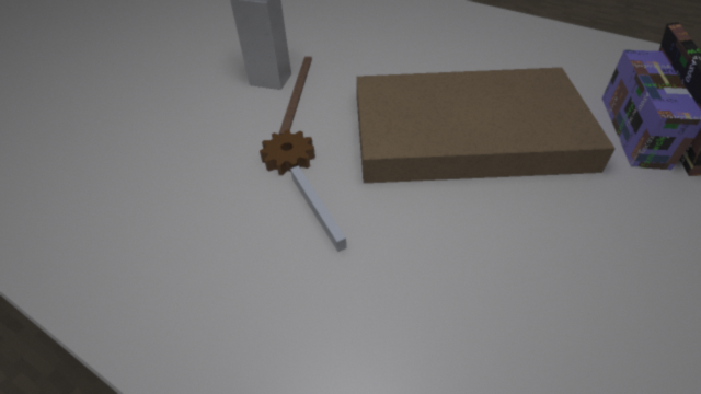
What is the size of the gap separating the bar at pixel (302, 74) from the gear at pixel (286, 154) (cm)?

0.4

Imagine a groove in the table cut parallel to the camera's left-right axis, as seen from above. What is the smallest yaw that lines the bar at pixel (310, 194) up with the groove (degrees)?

62

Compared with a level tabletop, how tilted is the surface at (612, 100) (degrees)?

90

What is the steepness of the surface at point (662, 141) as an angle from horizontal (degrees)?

90

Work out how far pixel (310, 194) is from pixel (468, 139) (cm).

16.4

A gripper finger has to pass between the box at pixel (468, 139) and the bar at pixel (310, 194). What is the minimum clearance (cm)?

5.1

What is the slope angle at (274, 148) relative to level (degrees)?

0

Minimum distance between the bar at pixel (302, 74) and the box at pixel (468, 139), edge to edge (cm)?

7.0

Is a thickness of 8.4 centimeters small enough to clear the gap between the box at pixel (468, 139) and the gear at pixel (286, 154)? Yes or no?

No.

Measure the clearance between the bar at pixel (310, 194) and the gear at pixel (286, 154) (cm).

0.5

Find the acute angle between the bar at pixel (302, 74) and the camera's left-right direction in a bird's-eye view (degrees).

84

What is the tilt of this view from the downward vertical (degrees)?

42

